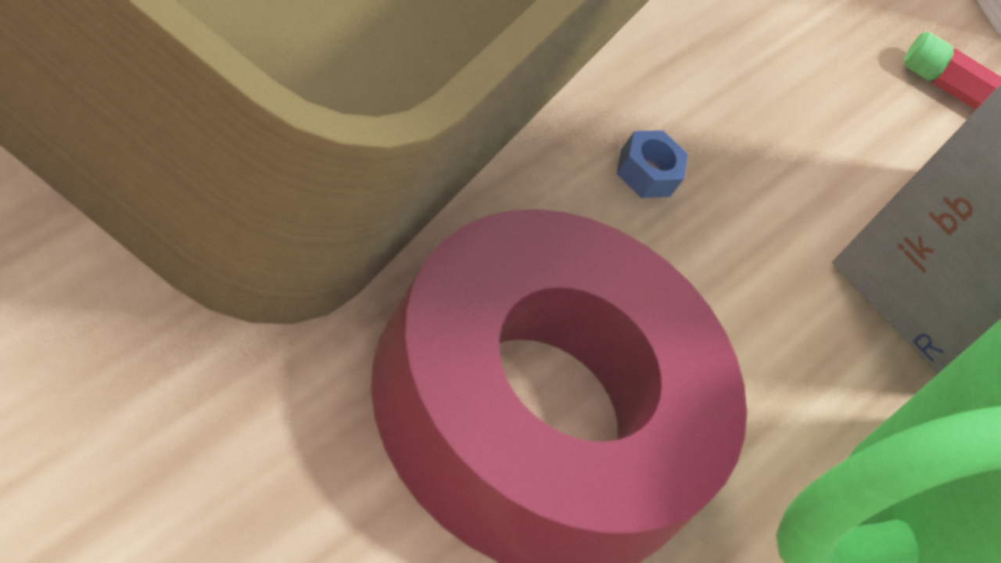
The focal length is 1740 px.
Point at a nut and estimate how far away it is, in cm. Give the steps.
Position in the image: (658, 155)
Edges: (627, 140), (677, 187)
Apparent size = √((677 - 627)² + (187 - 140)²) = 69 px
Actual size ≈ 1.4 cm
Distance from the camera = focal length × actual size / apparent size = 1740 × 1.4 / 69 = 35.3 cm
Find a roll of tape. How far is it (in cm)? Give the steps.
Position in the image: (510, 453)
Edges: (424, 263), (685, 524)
Apparent size = √((685 - 424)² + (524 - 263)²) = 369 px
Actual size ≈ 6.5 cm
Distance from the camera = focal length × actual size / apparent size = 1740 × 6.5 / 369 = 30.7 cm
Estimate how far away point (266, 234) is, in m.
0.293
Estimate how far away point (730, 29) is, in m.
0.410
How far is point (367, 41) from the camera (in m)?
0.359
